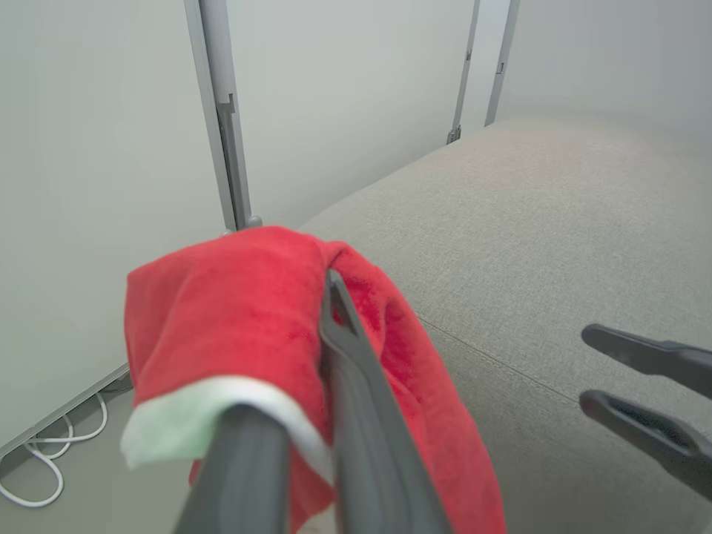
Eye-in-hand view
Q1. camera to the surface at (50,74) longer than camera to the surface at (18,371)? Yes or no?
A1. No.

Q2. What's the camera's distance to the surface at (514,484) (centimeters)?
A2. 37.5

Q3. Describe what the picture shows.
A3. A dark gripper holds a red cloth item with a white edge beside a grey fabric-covered surface, with pale panels behind it, a white cable on the floor and another pair of dark gripper fingers on the right.

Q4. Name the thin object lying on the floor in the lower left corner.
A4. A white cable

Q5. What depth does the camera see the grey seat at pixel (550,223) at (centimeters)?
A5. 51.4

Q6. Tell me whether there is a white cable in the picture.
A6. Yes, a white cable is visible.

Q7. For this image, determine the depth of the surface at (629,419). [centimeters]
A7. 11.6

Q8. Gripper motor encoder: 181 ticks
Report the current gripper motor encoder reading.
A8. 181 ticks

